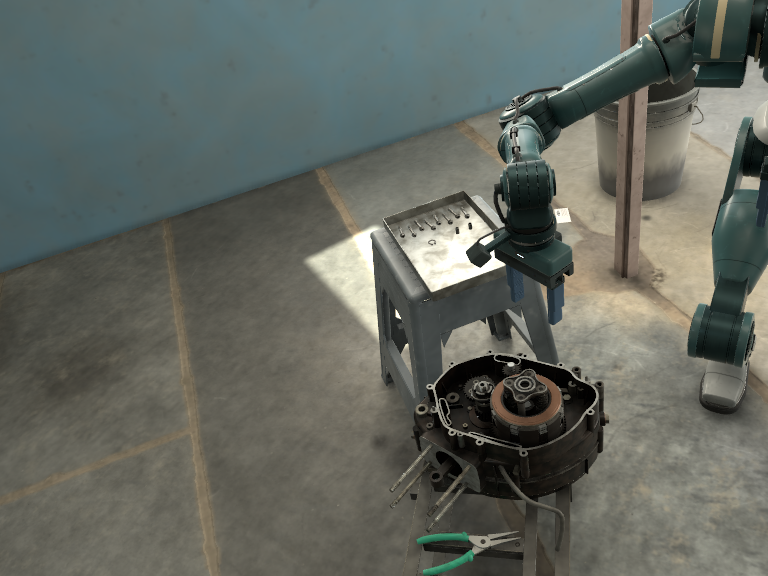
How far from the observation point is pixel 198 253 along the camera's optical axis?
8.390 ft

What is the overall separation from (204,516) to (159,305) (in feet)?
3.017

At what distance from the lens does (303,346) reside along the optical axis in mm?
2047

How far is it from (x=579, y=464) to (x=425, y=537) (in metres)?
0.285

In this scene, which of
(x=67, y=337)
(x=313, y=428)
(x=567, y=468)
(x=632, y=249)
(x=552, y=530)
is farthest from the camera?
(x=67, y=337)

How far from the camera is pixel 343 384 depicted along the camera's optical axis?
1.894m

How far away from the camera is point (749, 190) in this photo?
1.304 m

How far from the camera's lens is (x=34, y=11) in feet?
7.431

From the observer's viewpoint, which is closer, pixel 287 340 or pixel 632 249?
pixel 632 249

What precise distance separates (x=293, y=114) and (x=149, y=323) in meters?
1.021

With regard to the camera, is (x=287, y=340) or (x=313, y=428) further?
(x=287, y=340)

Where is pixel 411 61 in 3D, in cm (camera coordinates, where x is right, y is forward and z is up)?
(11.1, 277.2, 91.4)

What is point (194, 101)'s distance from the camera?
8.495 feet

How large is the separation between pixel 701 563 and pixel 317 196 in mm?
1869

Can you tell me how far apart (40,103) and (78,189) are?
13.68 inches

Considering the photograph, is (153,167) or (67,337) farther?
(153,167)

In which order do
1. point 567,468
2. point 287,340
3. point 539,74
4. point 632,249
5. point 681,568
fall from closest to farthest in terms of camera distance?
point 567,468, point 681,568, point 632,249, point 287,340, point 539,74

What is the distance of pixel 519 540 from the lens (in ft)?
3.691

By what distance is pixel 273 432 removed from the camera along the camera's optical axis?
1806 mm

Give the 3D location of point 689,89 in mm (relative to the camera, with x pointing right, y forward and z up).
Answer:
(980, 2203, 637)

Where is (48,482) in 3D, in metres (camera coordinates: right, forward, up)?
(-0.889, 1.820, -0.515)

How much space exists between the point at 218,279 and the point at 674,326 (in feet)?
4.837

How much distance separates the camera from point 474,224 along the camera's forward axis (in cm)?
148.9
